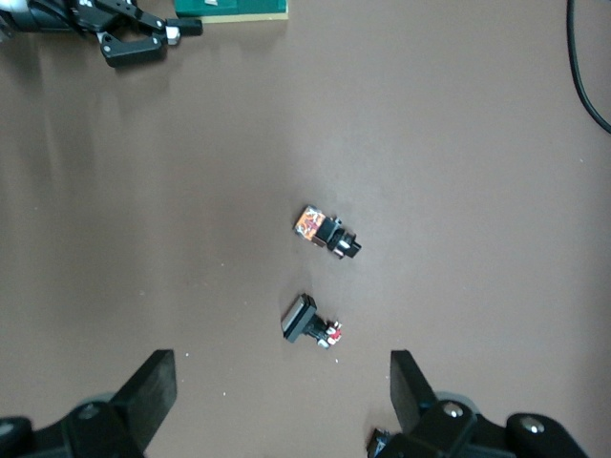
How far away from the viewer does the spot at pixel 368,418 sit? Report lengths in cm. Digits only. 46
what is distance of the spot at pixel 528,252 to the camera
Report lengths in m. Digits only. 0.44
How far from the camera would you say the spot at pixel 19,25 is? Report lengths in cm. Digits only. 36
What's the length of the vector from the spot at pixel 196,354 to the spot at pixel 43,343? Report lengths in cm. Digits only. 19
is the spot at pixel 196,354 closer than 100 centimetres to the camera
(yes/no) yes
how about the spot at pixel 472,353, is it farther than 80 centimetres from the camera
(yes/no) no
